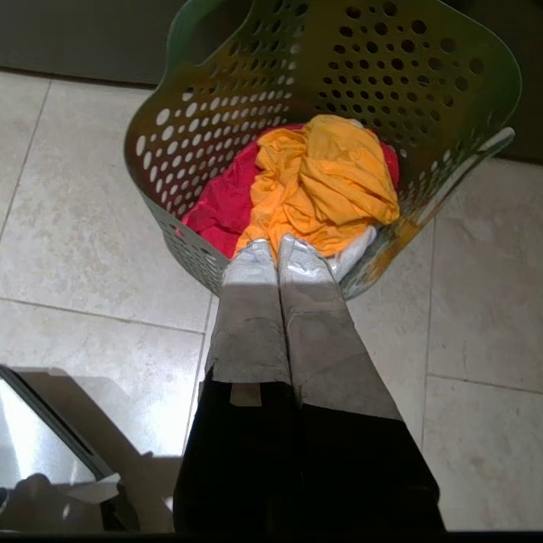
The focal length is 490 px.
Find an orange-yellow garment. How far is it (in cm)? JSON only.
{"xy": [321, 191], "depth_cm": 62.8}
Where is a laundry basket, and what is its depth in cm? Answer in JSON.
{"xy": [395, 65], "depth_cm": 63.6}
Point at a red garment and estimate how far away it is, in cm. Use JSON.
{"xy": [218, 217], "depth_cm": 68.3}
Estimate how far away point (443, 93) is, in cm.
61.3
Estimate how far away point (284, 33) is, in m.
0.615
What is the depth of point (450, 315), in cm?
77.1
